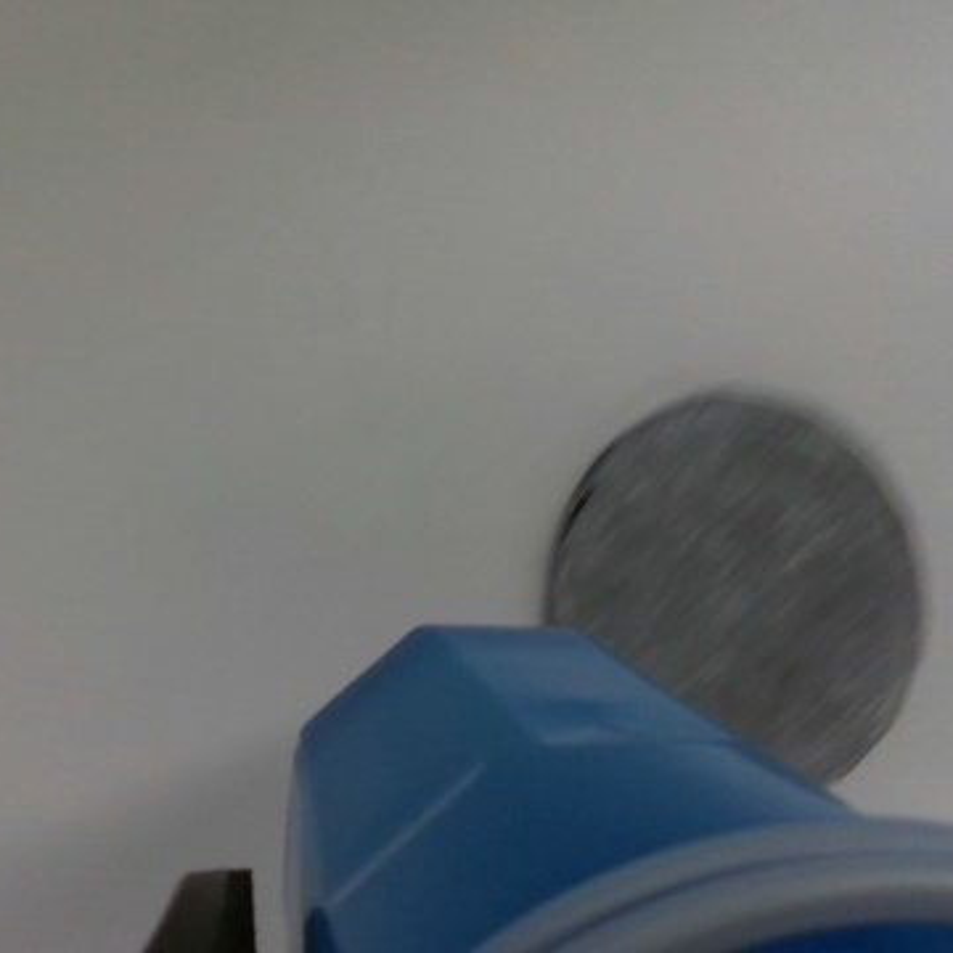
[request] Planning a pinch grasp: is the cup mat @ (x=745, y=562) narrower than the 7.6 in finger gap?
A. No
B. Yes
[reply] B. Yes
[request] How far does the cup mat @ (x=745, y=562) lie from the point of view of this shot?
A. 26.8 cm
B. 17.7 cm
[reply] A. 26.8 cm
